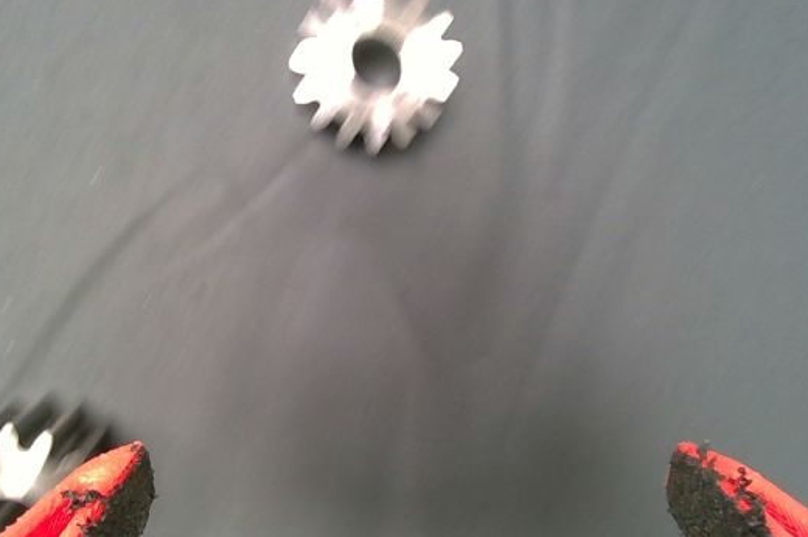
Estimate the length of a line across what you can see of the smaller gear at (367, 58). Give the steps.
Actual span ≈ 4.8 cm
Edges: (303, 21), (443, 102)
Span in the image = √((443 − 303)² + (102 − 21)²) = 162 px
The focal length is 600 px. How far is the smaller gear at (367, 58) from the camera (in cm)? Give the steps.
Distance from the camera = focal length × actual span ÷ span in the image = 600 × 4.8 ÷ 162 = 17.8 cm
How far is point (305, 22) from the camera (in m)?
0.175
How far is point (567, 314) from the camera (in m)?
0.199
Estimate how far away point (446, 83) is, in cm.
18.1
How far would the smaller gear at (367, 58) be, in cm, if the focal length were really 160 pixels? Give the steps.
Distance from the camera = focal length × actual span ÷ span in the image = 160 × 4.8 ÷ 162 = 4.7 cm
